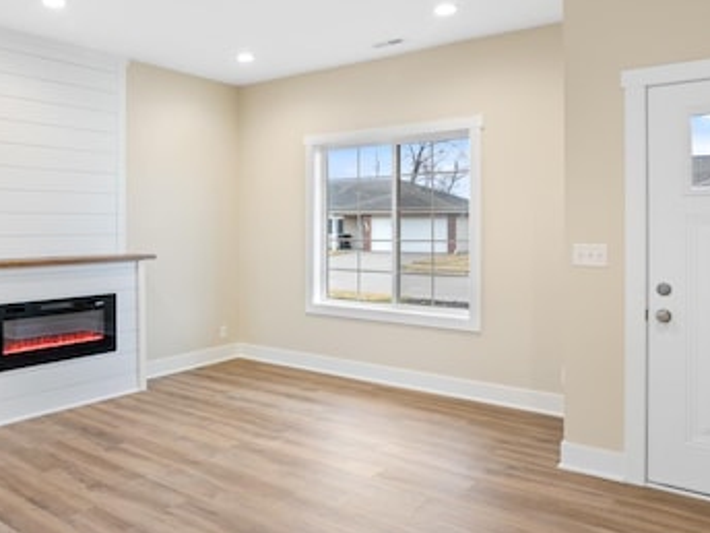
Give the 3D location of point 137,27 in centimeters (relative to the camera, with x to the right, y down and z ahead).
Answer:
(-161, -177, 448)

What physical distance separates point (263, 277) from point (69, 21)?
10.1 ft

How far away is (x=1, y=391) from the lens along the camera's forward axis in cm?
409

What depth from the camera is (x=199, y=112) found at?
607 cm

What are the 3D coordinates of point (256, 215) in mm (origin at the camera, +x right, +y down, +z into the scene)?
(-1036, -525, 6471)

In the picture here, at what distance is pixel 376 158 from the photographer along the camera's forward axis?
5953mm

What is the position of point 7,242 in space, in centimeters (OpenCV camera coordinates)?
(-261, -18, 438)

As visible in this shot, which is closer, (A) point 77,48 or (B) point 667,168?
(B) point 667,168

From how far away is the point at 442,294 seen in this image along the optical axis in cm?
564

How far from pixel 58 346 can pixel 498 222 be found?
11.6 feet

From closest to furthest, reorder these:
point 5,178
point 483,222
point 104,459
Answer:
point 104,459 → point 5,178 → point 483,222

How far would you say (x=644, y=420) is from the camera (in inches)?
146

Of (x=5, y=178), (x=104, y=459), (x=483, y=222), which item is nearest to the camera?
(x=104, y=459)

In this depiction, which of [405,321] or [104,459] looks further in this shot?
[405,321]

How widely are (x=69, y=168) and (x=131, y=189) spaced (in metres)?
0.67

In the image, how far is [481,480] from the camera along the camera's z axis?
3603 millimetres

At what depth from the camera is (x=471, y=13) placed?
4.57m

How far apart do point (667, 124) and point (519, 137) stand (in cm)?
153

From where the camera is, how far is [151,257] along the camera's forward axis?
17.0ft

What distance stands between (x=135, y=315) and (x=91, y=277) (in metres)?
0.53

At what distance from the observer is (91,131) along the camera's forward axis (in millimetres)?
5004

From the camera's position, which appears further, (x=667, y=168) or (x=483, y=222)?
(x=483, y=222)

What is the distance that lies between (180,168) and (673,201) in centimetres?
404
